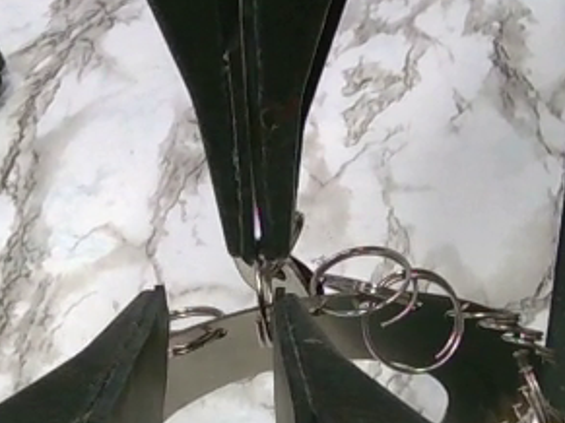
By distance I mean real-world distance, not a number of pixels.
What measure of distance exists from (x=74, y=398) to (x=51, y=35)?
478 millimetres

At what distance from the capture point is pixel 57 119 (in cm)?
46.8

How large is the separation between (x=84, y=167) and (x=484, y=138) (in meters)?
0.226

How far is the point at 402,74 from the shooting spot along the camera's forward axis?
1.503ft

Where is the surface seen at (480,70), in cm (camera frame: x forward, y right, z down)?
(45.3, 11.6, -8.3)

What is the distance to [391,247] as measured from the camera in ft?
1.241

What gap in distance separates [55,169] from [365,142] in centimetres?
18.0

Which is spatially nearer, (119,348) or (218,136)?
(119,348)

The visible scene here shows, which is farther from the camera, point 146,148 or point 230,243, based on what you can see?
point 146,148

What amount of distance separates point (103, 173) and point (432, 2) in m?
0.239

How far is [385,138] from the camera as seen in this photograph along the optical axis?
16.78 inches

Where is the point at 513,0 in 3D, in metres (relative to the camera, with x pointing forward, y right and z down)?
(0.491, 0.147, -0.135)

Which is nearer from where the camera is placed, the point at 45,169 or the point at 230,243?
the point at 230,243

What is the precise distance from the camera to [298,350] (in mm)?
112

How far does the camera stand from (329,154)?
0.423 meters

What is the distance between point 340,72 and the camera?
0.465 metres

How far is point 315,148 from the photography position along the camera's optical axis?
1.403ft
